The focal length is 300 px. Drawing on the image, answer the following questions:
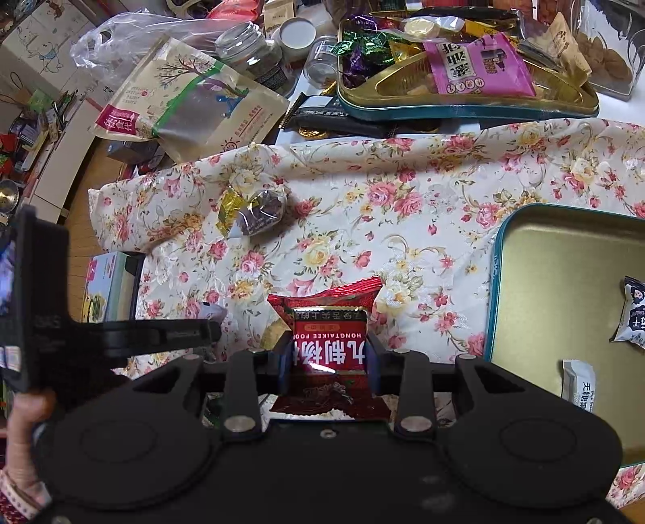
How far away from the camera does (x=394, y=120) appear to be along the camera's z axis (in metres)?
0.273

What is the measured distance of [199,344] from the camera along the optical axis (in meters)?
0.200

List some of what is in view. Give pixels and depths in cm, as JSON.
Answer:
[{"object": "red snack packet", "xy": [328, 322], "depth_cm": 13.3}, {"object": "gold tin tray", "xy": [564, 282], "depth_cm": 19.5}]

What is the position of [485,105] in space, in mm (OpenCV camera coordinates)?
(146, -149, 226)

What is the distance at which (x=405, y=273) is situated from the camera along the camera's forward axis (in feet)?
0.824

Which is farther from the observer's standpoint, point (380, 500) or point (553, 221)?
point (553, 221)

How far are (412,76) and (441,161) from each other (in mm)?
94

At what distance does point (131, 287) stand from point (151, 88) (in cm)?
27.3

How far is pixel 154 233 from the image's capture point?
335mm

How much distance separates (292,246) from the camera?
0.297 meters

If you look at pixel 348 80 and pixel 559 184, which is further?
pixel 348 80

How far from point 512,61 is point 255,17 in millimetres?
435

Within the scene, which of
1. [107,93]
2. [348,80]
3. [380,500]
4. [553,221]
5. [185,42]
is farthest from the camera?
[107,93]

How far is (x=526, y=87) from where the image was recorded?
21.2 centimetres

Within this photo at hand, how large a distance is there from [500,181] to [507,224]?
74 mm

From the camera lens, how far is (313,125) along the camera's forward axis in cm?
31.1

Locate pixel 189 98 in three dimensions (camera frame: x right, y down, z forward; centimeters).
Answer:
(-17.0, -20.1, 29.4)

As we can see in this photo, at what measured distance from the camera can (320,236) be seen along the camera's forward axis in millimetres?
289
